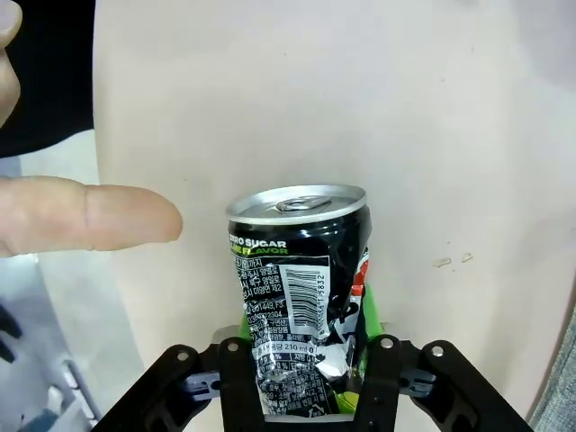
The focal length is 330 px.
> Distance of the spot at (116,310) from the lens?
121.4 centimeters
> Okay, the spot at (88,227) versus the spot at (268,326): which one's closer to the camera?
The spot at (268,326)
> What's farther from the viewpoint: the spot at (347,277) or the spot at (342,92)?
The spot at (342,92)
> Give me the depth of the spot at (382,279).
14.9 centimeters
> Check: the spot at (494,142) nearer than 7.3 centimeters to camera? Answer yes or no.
No
